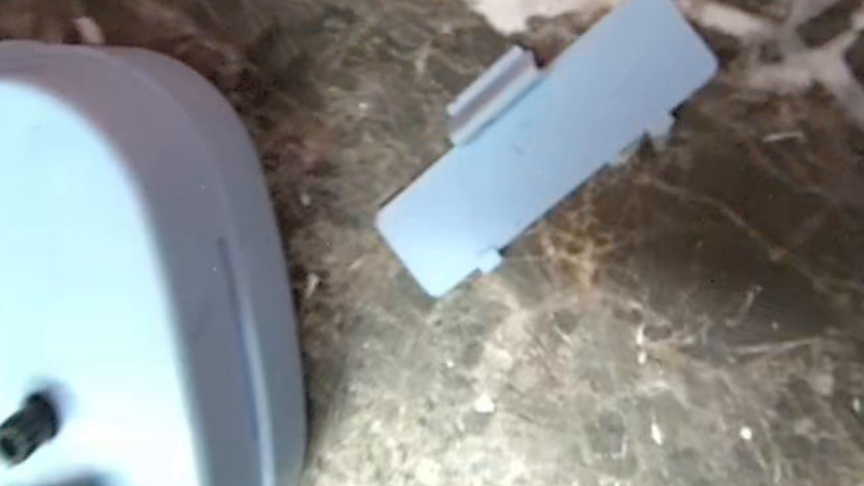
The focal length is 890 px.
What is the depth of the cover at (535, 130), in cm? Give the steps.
True size ≈ 5.8 cm
Opposite edges: (388, 244), (685, 16)
Size in the image = √((685 - 388)² + (244 - 16)²) = 374 px
Distance = focal length × true size / size in the image = 890 × 5.8 / 374 = 13.8 cm
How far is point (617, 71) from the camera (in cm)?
13.7
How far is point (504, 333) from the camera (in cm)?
14.9
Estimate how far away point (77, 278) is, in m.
0.12
